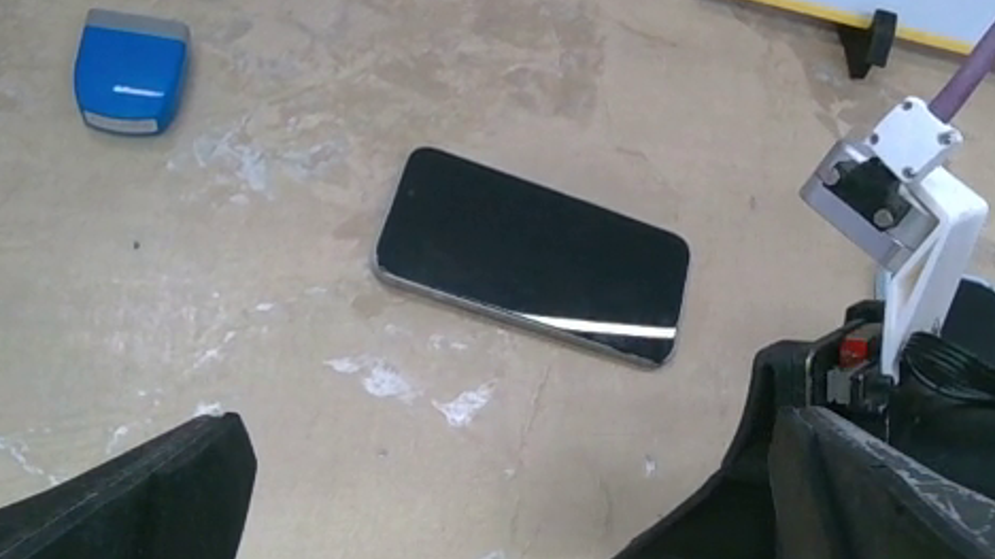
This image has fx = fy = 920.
Question: how long is the phone at (494, 243)
In cm, please. A rough figure will do.
Answer: 14

Question: Tell me the distance from the viewpoint to the phone at (494, 243). In cm, please. A rough figure will do.
Answer: 42

